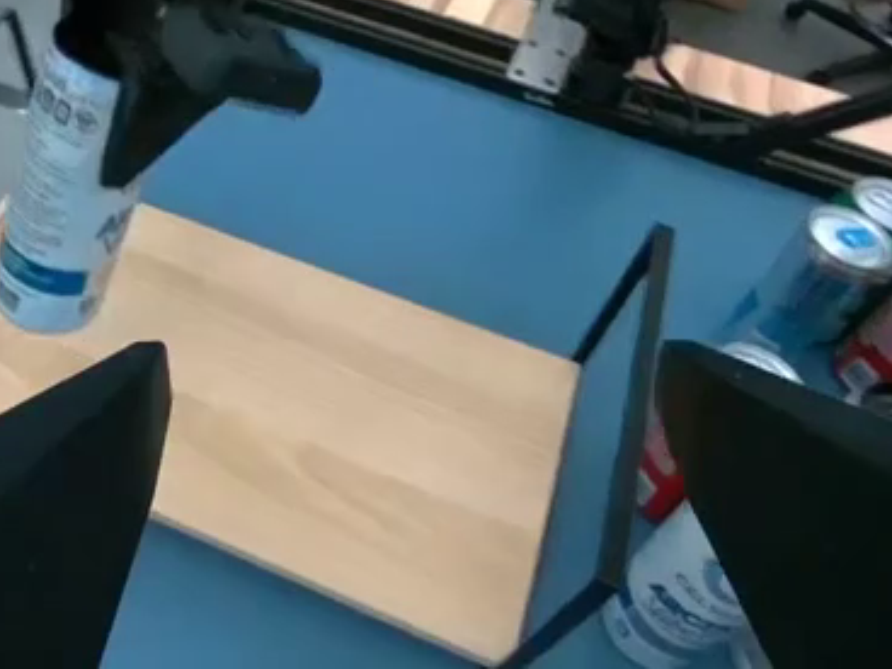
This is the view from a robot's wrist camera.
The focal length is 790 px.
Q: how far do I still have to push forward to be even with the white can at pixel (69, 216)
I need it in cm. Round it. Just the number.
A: 26
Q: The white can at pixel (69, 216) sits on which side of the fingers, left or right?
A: left
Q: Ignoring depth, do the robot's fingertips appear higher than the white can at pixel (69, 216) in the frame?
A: no
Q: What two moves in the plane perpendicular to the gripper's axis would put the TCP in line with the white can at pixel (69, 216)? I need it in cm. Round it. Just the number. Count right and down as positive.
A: (-14, 6)
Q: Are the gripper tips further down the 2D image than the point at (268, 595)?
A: no
